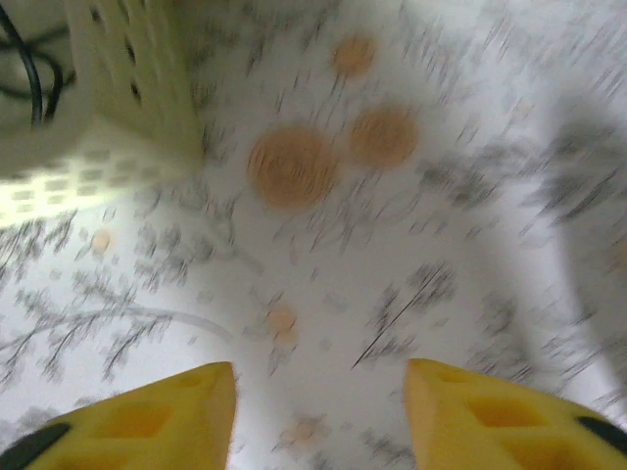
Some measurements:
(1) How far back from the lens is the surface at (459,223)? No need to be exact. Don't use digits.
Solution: six inches
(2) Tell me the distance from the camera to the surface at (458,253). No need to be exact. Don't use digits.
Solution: six inches
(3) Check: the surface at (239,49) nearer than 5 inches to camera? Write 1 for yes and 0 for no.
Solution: 0
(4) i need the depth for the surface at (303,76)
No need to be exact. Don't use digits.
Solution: seven inches
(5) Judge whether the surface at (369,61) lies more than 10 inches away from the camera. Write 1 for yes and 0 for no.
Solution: 0
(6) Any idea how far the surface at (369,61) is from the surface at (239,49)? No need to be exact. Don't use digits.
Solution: two inches
